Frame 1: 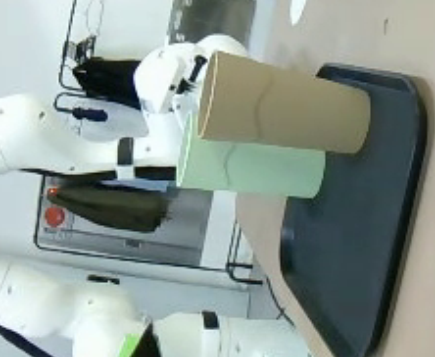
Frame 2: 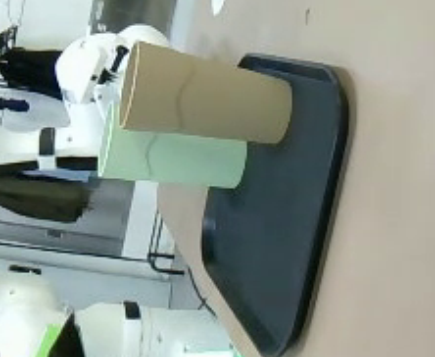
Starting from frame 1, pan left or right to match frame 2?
right
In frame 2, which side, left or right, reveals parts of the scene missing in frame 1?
right
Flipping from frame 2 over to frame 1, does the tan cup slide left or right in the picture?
right
